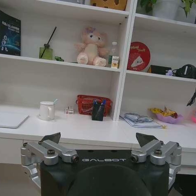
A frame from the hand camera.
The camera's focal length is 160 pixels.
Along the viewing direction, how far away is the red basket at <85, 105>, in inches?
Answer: 43.6 in.
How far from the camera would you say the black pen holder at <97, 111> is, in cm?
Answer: 102.3 cm.
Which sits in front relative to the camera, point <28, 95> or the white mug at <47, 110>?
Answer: The white mug at <47, 110>.
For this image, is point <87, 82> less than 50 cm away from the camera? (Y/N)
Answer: N.
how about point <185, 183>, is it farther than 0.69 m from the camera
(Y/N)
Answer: Y.
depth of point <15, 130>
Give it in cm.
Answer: 70.4 cm.
